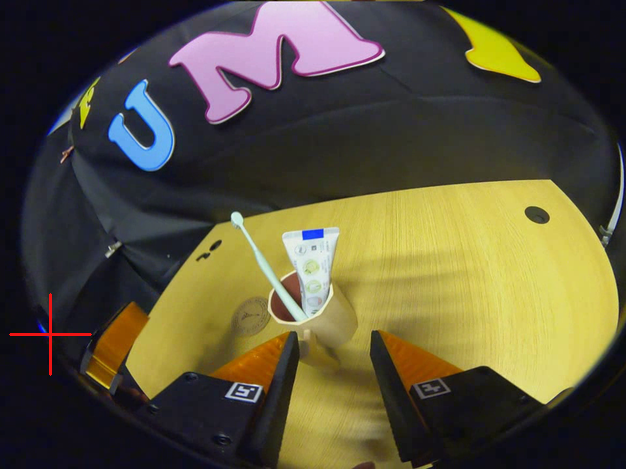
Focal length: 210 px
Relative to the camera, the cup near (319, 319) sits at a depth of 17.7 cm.
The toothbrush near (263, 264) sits 23.3 cm from the camera.
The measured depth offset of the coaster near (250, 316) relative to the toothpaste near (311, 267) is 15.3 cm.
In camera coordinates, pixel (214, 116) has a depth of 33.5 cm.
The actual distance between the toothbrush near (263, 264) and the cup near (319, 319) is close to 9.7 cm.
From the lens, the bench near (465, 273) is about 21.5 cm away.
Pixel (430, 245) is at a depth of 28.2 cm.
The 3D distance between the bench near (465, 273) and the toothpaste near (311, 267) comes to 20.3 cm.
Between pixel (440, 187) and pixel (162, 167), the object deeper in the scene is pixel (162, 167).
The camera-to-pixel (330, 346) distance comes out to 22.0 cm.
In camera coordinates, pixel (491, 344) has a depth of 12.9 cm.
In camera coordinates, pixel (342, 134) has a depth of 33.2 cm.
